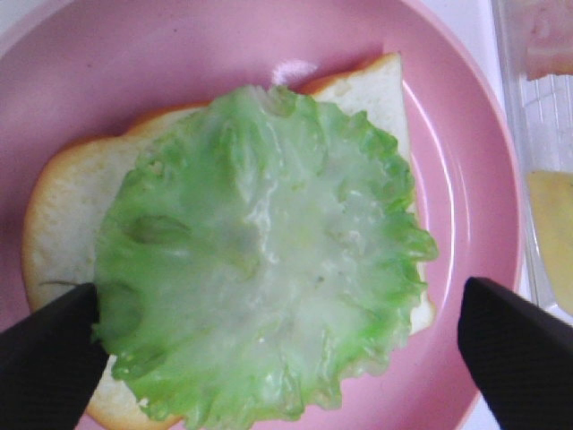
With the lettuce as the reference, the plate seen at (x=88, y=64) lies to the left in the picture.
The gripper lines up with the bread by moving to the left.
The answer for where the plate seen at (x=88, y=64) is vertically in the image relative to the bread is up.
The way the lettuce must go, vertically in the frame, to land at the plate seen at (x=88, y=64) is up.
